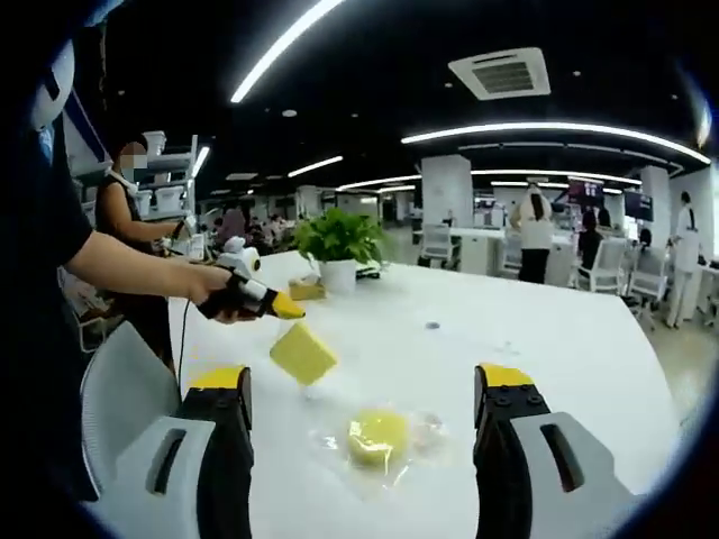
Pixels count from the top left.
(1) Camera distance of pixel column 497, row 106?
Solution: 237.8 centimeters
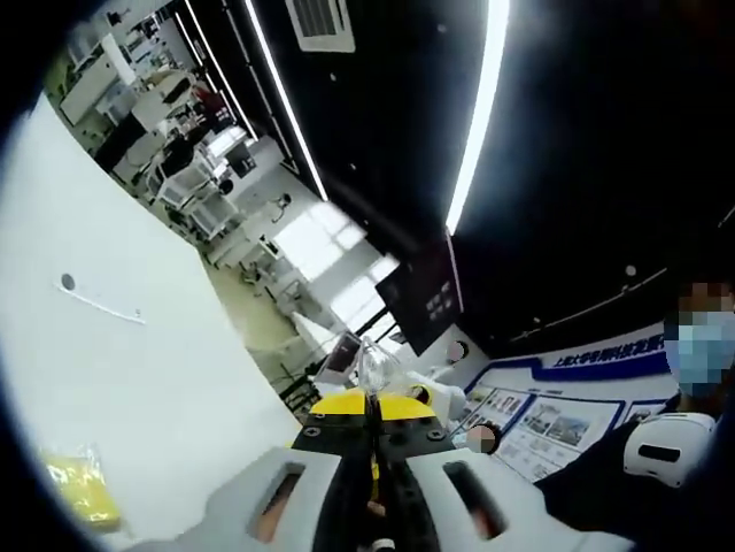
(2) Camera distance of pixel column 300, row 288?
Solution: 484.9 centimeters
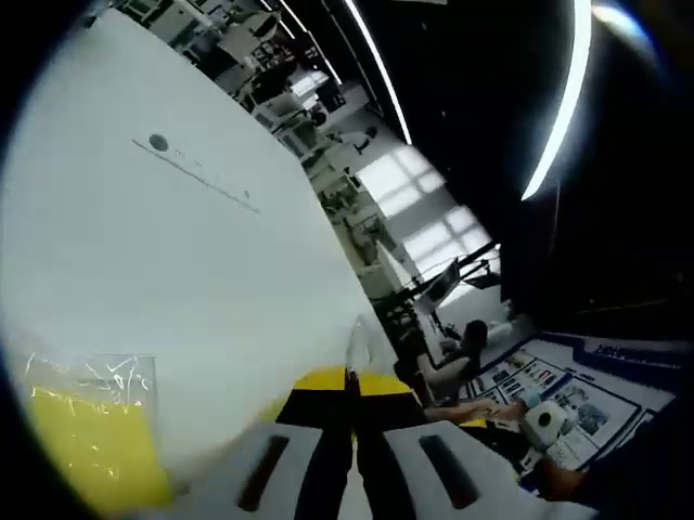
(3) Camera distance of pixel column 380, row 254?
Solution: 212.9 centimeters
